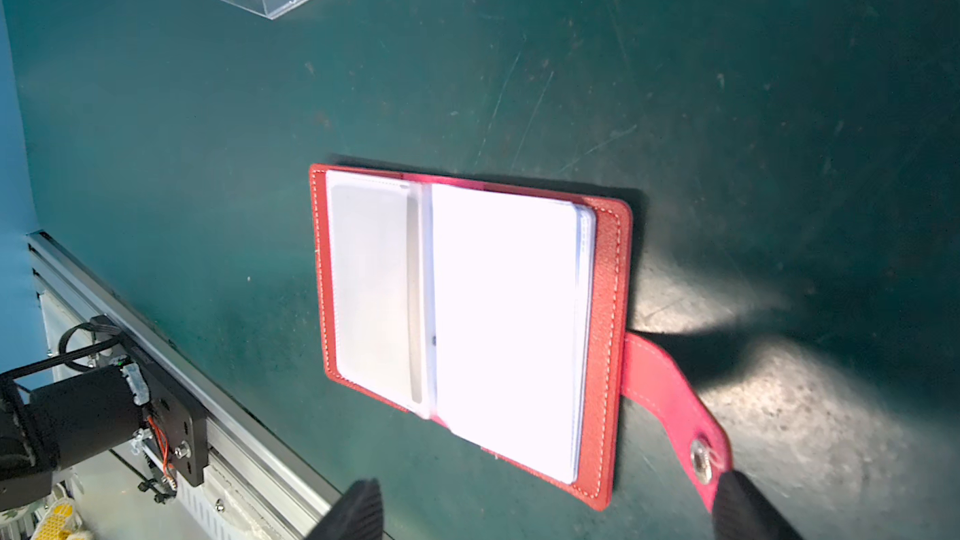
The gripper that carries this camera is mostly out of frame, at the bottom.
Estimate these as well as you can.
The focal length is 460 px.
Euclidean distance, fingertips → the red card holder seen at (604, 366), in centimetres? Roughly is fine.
7 cm

